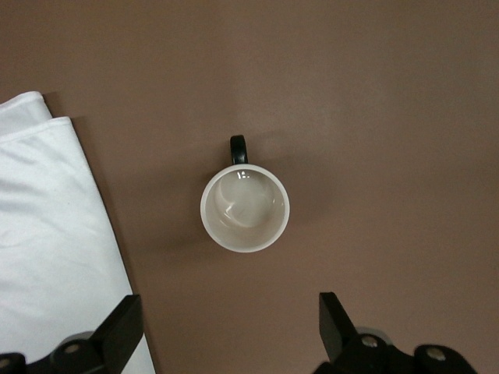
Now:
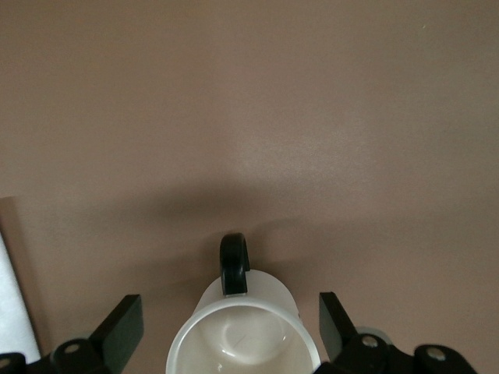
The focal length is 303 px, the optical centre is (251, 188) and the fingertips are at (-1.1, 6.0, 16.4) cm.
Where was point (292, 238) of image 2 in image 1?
[277, 144]
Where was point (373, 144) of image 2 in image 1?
[333, 79]
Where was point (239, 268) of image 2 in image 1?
[242, 155]
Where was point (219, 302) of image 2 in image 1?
[230, 167]
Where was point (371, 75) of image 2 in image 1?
[333, 29]
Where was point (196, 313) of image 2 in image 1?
[217, 173]
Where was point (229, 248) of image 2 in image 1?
[236, 140]
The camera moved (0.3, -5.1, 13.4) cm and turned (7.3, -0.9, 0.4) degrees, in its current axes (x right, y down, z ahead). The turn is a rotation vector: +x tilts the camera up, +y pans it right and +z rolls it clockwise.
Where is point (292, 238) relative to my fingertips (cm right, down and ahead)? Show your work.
Match in image 1: (277, 144)
Lens distortion: small
Corrected for the turn = (277, 144) rotated by (-7.3, 0.9, -0.4) degrees = (281, 183)
Shift in y = 183 - 238 = -55 px
Pixels from centre = 183 - 188 = -5 px
Depth = (focal length * move down - pixels from centre * move ahead) / shift = (303 * (-5.1) - (-5) * 13.4) / (-55) = (-1545.3 - (-67)) / (-55) = -1478.3 / (-55) = 26.9 cm
Right of the camera = (x - centre x) * depth / focal length = (292 - 251) * 26.9 / 303 = 3.6 cm
Down from the camera = (y - centre y) * depth / focal length = (238 - 188) * 26.9 / 303 = 4.4 cm
Offset = (right, down, depth) - fingertips = (3.6, 4.4, 26.9) - (-1.1, 6.0, 16.4) = (4.7, -1.6, 10.5) cm
Would closing now pinch that exact spot? no
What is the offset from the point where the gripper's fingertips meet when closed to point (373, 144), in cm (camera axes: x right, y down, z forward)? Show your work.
Match in image 1: (333, 79)
Lens distortion: small
Corrected for the turn = (333, 79) rotated by (-7.3, 0.9, -0.4) degrees = (334, 120)
Shift in x = 334 - 373 = -39 px
Pixels from centre = 334 - 251 = 83 px
Depth = (focal length * move right - pixels from centre * move ahead) / shift = (303 * 0.3 - 83 * 13.4) / (-39) = (90.9 - 1112.2) / (-39) = -1021.3 / (-39) = 26.2 cm
Right of the camera = (x - centre x) * depth / focal length = (373 - 251) * 26.2 / 303 = 10.5 cm
Down from the camera = (y - centre y) * depth / focal length = (144 - 188) * 26.2 / 303 = -3.8 cm
Offset = (right, down, depth) - fingertips = (10.5, -3.8, 26.2) - (-1.1, 6.0, 16.4) = (11.6, -9.8, 9.8) cm
Would closing now pinch that exact spot? no
